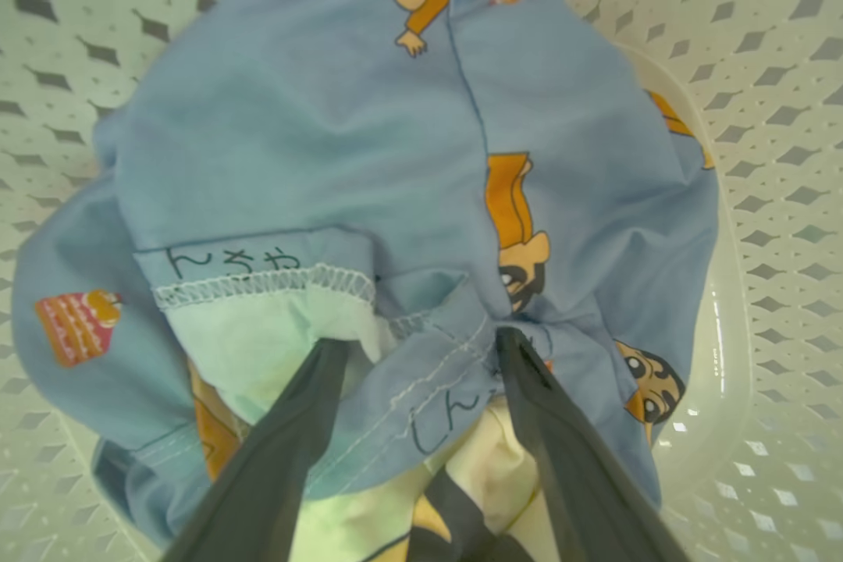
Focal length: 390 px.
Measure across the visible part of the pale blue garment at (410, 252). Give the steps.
Real span ≈ 18.6 cm
Edges: (16, 285), (715, 228)
Apparent span = √((715 - 16)² + (285 - 228)²) = 701 px
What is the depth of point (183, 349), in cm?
10.5
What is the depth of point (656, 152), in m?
0.098
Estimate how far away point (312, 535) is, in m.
0.096
